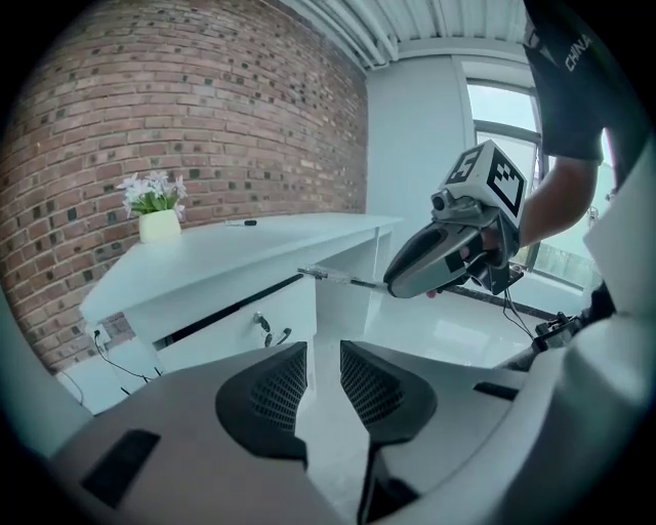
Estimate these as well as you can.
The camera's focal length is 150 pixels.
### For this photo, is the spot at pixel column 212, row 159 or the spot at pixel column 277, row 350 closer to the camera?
The spot at pixel column 277, row 350.

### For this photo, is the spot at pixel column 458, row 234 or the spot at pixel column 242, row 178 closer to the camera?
The spot at pixel column 458, row 234.

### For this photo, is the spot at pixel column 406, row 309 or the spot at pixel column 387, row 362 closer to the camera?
The spot at pixel column 387, row 362.

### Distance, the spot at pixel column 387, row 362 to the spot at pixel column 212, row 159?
Around 35.7 inches.

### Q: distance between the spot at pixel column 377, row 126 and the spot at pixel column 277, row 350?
Around 89.5 inches.

